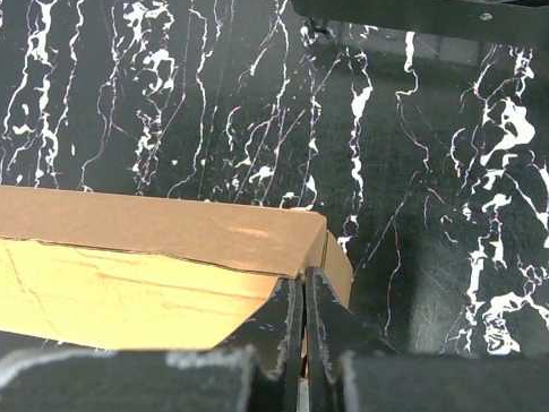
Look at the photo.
Relative to point [48, 328], how far back does point [399, 87] sit? No need to be exact. Answer: around 164 millimetres
Looking at this photo, is point [317, 104] or point [528, 290] farther from where the picture was taken? Answer: point [317, 104]
What distance separates point [307, 198] from the camera? No need to be exact. Answer: around 366 millimetres
